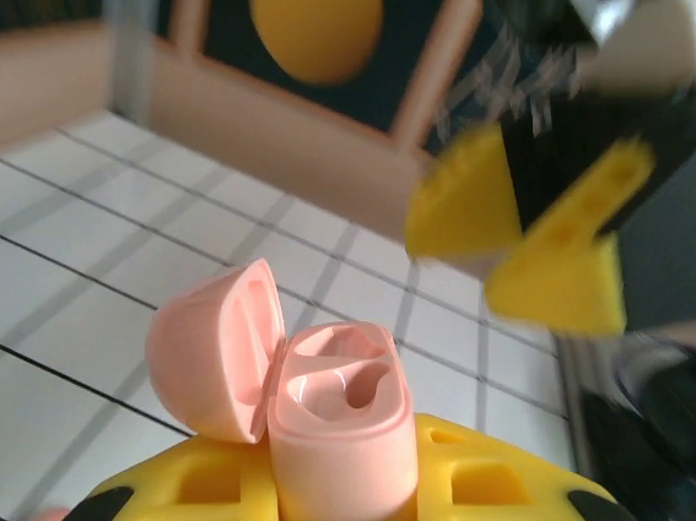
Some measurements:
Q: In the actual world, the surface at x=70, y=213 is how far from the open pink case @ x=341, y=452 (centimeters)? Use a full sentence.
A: Going straight from the surface at x=70, y=213 to the open pink case @ x=341, y=452 covers 54.4 cm.
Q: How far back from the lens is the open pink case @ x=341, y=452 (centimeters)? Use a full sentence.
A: The depth at the open pink case @ x=341, y=452 is 6.0 cm.
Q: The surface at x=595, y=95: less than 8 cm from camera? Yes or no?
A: no
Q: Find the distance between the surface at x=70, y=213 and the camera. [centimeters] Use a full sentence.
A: The camera sees the surface at x=70, y=213 at a depth of 51.1 cm.
